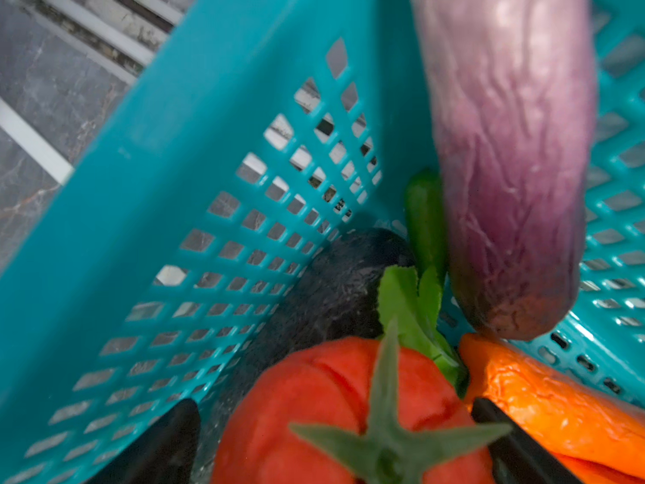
the depth move for the carrot to reach the purple eggplant, relative to the camera, is closer
Best lateral move for the gripper to line up with the purple eggplant: right.
toward the red tomato at x=296, y=403, the camera-relative depth direction for the carrot: closer
